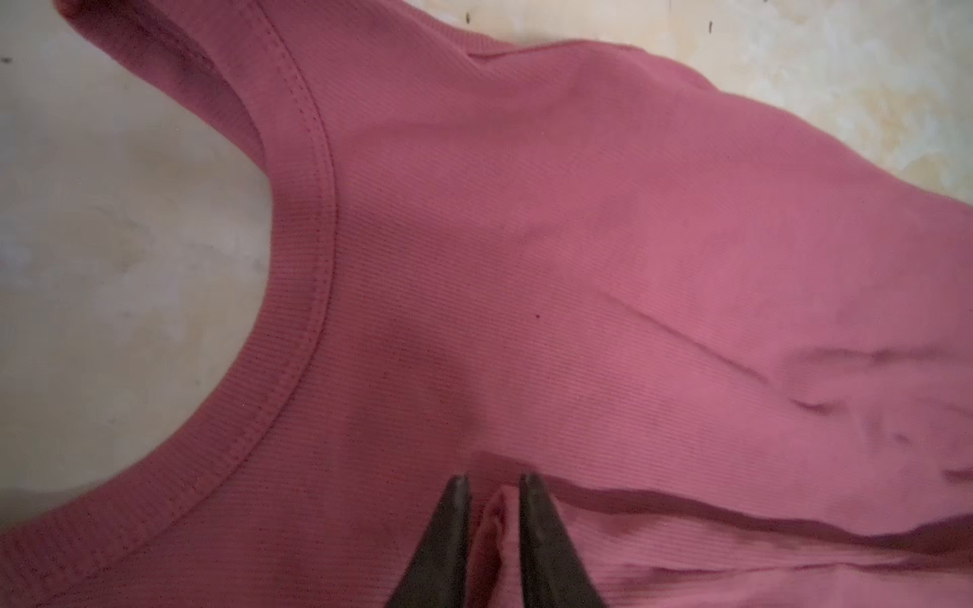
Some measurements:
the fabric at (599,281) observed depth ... 0.130 metres
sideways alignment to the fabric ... Right: 0.042 metres
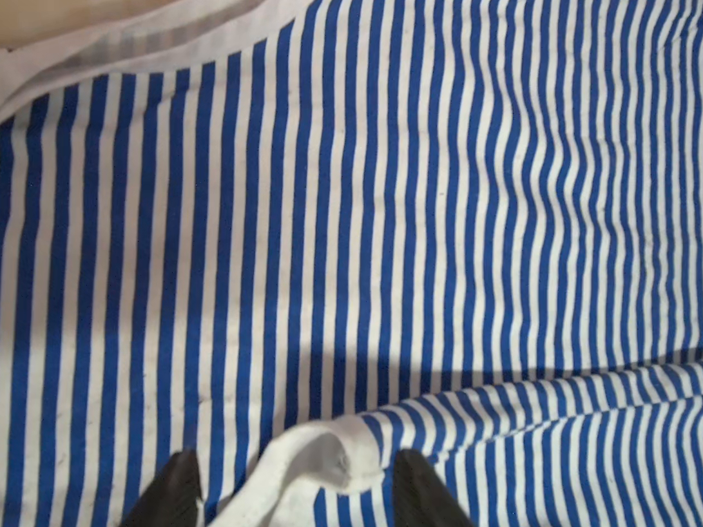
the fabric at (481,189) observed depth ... 0.191 metres
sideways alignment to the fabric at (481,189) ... Right: 0.084 metres
